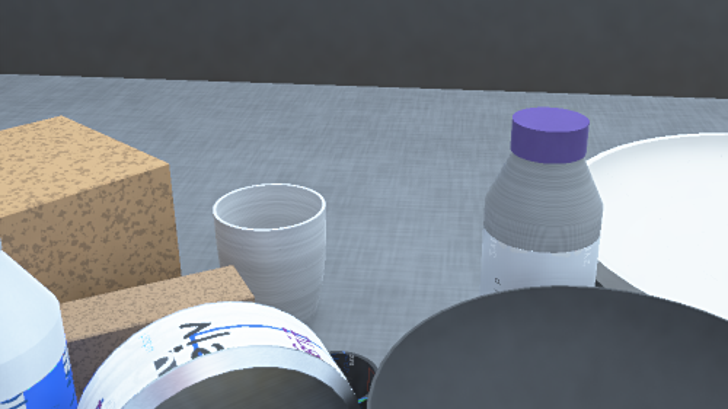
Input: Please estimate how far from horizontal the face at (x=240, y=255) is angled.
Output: ~89°
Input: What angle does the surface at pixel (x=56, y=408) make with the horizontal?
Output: ~90°
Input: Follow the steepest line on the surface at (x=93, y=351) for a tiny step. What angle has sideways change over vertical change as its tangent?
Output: ~0°
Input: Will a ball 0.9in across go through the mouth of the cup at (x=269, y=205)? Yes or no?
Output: Yes
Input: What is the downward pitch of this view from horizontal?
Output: ~25°
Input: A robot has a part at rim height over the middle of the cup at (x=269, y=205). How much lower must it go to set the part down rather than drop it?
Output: ~2.0in
